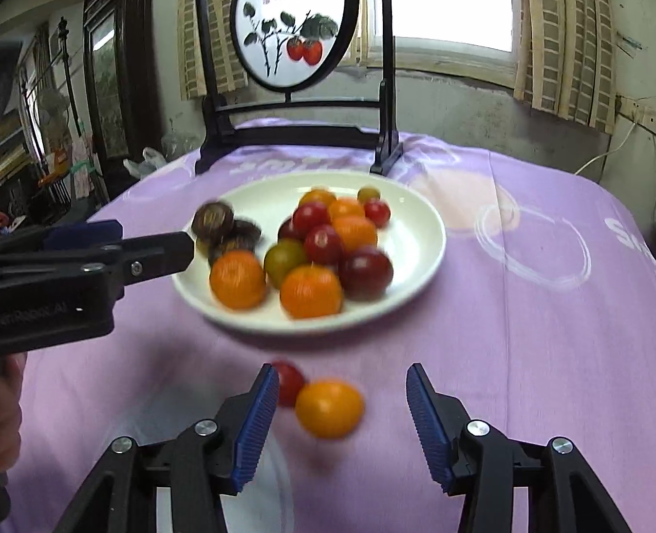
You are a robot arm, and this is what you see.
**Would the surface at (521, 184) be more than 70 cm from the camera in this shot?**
No.

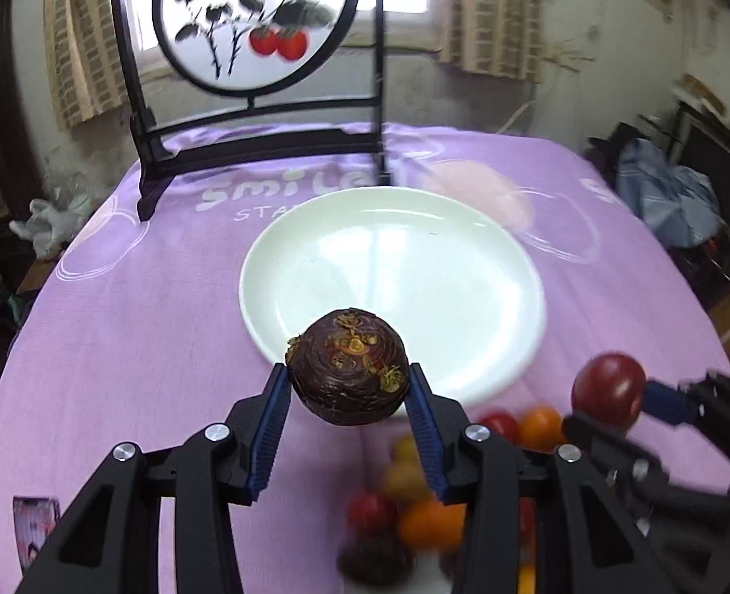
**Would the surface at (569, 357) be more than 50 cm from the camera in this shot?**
No.

